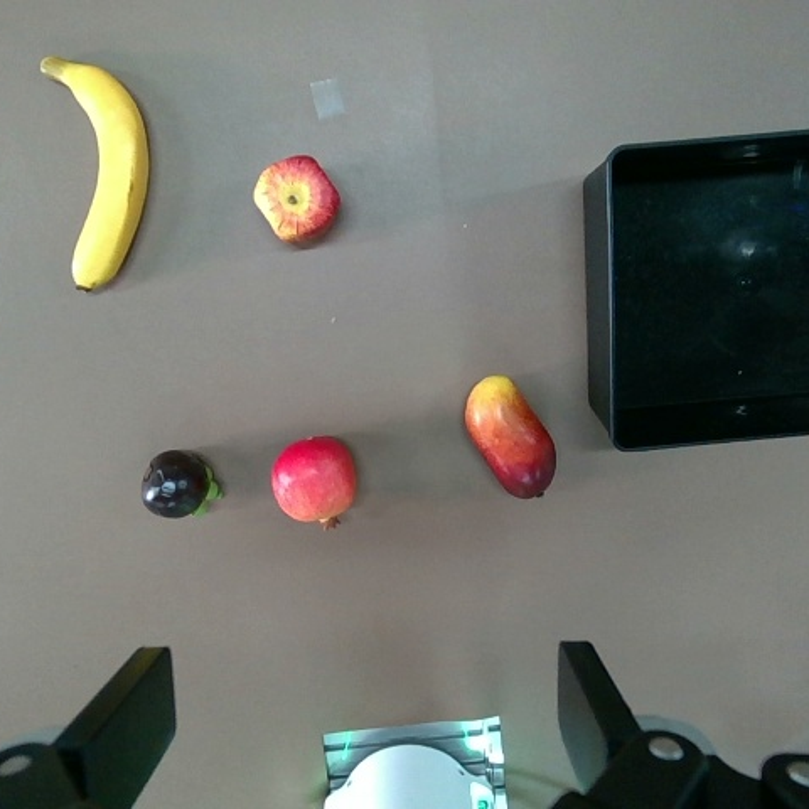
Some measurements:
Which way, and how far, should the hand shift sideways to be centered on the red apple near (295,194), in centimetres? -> 8.3 centimetres to the left or so.
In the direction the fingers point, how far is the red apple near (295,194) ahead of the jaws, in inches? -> 14.9 inches.
